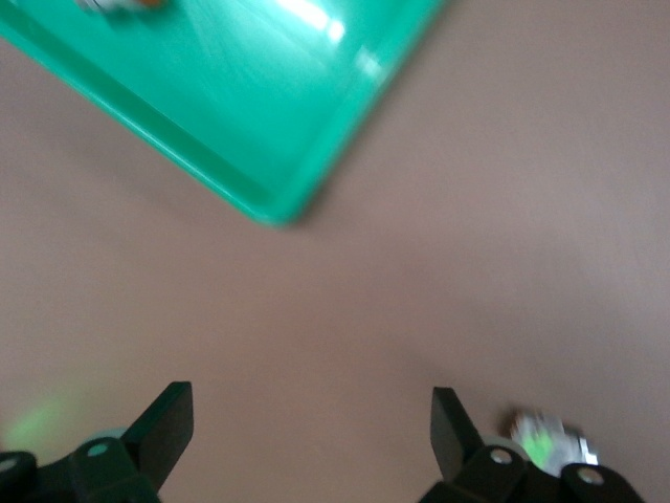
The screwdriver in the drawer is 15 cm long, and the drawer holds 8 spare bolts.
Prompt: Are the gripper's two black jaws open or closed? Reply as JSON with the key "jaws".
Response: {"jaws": "open"}

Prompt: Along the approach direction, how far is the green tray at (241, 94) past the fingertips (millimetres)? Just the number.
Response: 170

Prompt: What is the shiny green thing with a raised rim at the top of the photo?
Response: It looks like a green tray, only partly in view.

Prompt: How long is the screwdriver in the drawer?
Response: The screwdriver in the drawer is 15 cm long.

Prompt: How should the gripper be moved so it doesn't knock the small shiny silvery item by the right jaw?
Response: Move the gripper slowly and keep the right jaw clear of the silvery item, since it sits very close by.

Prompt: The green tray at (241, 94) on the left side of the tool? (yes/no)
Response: yes

